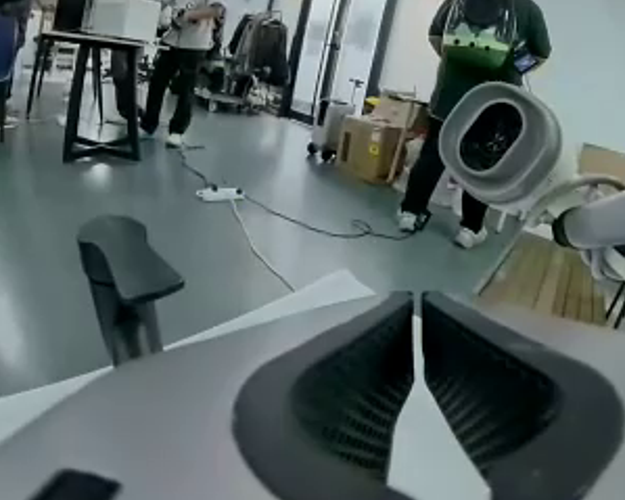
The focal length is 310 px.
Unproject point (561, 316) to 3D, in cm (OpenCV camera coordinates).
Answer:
(122.2, 44.0, 136.2)

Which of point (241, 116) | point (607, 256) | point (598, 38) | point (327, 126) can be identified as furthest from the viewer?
point (241, 116)

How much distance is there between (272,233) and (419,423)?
1.301 metres

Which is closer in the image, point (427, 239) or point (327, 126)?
point (427, 239)

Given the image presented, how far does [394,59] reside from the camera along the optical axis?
113.15 inches

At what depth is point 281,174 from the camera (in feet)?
7.371

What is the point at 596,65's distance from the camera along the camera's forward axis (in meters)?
1.373

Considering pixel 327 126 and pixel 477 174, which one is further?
pixel 327 126

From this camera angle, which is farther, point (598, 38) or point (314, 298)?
point (598, 38)

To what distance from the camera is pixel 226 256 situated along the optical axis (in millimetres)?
1341

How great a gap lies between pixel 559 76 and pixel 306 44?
335.0cm

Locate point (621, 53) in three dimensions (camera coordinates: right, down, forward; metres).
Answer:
(2.127, -1.247, 1.200)

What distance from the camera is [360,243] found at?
157.9 centimetres

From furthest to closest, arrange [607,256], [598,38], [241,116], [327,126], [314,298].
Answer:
[241,116]
[327,126]
[598,38]
[314,298]
[607,256]

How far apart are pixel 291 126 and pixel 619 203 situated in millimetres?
4040

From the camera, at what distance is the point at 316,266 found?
135.6cm

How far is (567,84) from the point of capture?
5.199 feet

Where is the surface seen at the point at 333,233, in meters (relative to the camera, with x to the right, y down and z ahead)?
(0.102, -0.081, 1.621)

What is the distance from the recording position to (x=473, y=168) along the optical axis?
0.472ft

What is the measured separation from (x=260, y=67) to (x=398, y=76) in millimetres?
2000

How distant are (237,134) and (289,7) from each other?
99.68 inches

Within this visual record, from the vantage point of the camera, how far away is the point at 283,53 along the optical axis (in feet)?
12.475

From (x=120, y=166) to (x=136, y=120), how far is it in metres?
0.312
